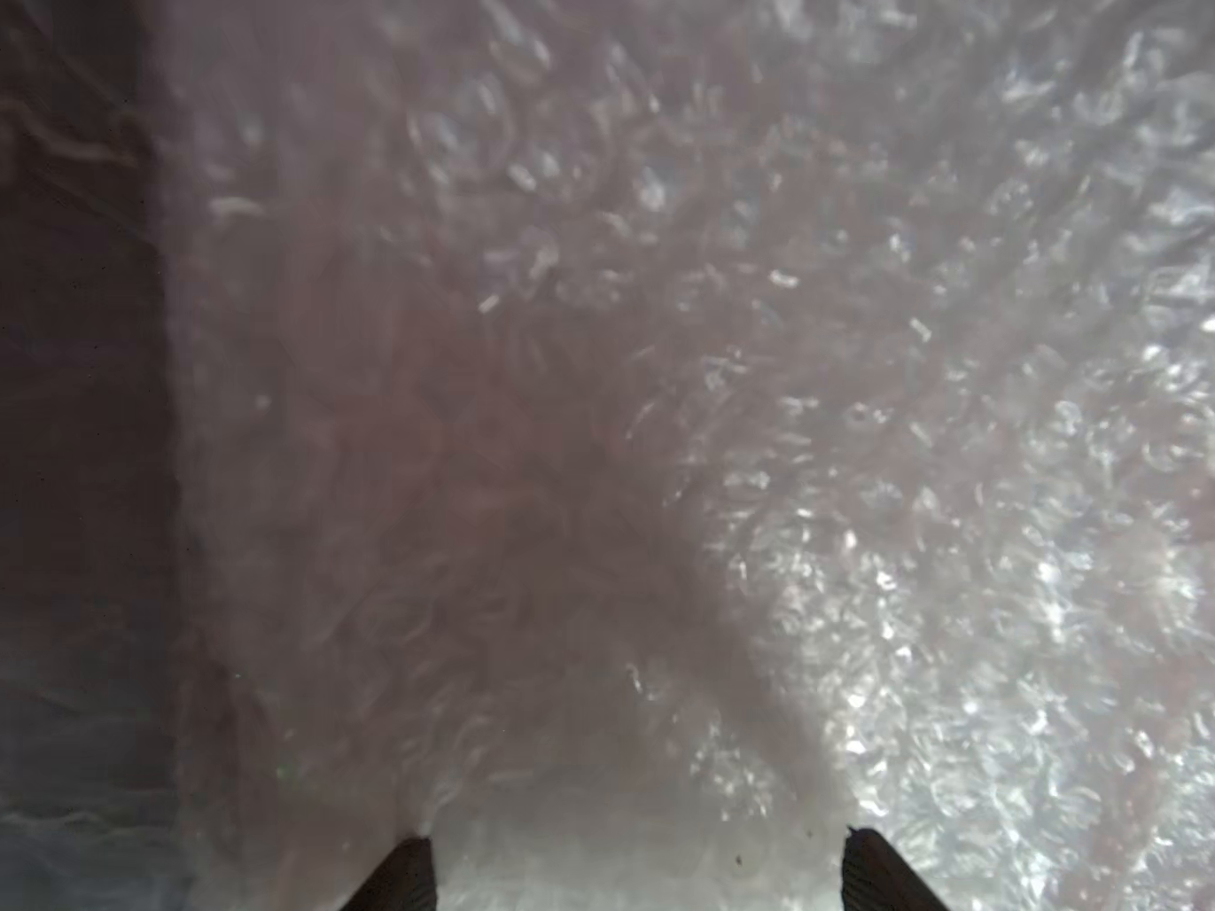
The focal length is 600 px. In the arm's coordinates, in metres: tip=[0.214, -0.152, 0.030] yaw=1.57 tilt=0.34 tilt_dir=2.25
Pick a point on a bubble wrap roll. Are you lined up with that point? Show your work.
Bubble wrap roll: pixel (791, 380)
Where the gripper would land: (619, 798)
Gap right in the picture: about 0.024 m
Gap up in the picture: about 0.070 m
Picture right, in the arm's axes = (cos(yaw), sin(yaw)) = (cos(1.57), sin(1.57)) = (0.001, 1.000)
Picture up, in the arm's axes = (-sin(yaw), cos(yaw)) = (-1.000, 0.001)
Move = gap right * picture right + gap up * picture up = 0.024 * (0.001, 1.000) + 0.070 * (-1.000, 0.001) = (-0.070, 0.024) m
Target = tip + move = (0.214, -0.152) + (-0.070, 0.024) = (0.144, -0.128) m
Distance to move = sqrt((-0.070)^2 + 0.024^2) = 0.074 m
Lined up (within 0.02 m)? 0.074 >= 0.02, so no
